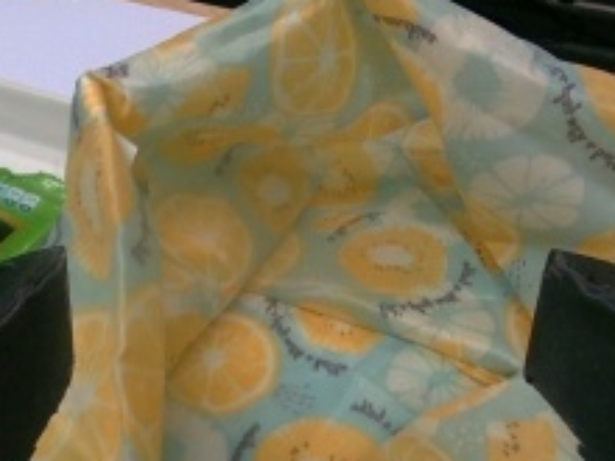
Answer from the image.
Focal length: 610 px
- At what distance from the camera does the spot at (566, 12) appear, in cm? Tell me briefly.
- From the lens, the spot at (566, 12) is about 202.9 cm away.
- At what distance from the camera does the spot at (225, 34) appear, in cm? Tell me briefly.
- From the lens, the spot at (225, 34) is about 19.2 cm away.
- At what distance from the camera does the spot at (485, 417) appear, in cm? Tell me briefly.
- From the lens, the spot at (485, 417) is about 20.8 cm away.
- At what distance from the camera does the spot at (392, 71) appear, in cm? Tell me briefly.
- From the lens, the spot at (392, 71) is about 23.5 cm away.
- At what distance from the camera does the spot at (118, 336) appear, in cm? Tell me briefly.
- From the lens, the spot at (118, 336) is about 14.0 cm away.
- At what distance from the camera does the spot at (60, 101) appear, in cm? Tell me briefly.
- From the lens, the spot at (60, 101) is about 32.3 cm away.
